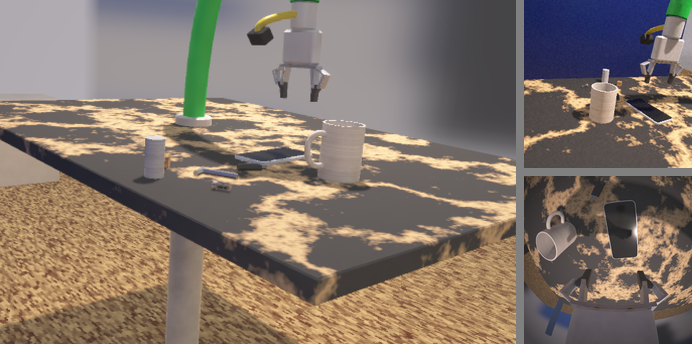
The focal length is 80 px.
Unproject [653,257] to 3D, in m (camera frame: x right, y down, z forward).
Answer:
(0.139, -0.007, 0.234)

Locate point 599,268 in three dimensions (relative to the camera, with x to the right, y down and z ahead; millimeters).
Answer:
(-30, 28, 285)

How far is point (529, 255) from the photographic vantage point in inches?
60.08

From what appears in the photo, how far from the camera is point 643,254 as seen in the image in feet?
0.763

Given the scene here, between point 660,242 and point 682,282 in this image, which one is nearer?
point 660,242

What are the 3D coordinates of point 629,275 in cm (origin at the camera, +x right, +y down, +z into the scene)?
(7.5, 5.4, 28.5)

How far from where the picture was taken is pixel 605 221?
18.9cm

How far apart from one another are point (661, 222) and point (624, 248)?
0.126 meters

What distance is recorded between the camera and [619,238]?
208mm

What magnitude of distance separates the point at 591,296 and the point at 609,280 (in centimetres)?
16.9

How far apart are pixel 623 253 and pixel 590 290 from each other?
0.826 feet

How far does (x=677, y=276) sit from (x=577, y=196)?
0.454 meters

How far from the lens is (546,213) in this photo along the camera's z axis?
19.3cm

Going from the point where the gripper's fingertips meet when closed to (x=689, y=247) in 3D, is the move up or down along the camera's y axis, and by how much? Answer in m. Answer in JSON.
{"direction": "up", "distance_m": 0.064}

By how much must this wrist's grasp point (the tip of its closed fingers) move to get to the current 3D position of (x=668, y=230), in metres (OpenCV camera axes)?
(0.153, -0.101, 0.044)

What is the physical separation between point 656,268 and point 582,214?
0.282 meters

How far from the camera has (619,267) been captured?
0.272 meters

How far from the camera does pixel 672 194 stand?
12.0 cm

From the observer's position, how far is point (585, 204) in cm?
17.5

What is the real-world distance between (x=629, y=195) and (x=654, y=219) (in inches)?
3.35

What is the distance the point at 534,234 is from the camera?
0.783ft

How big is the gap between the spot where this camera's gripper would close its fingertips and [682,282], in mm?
380

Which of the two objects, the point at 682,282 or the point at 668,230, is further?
the point at 682,282
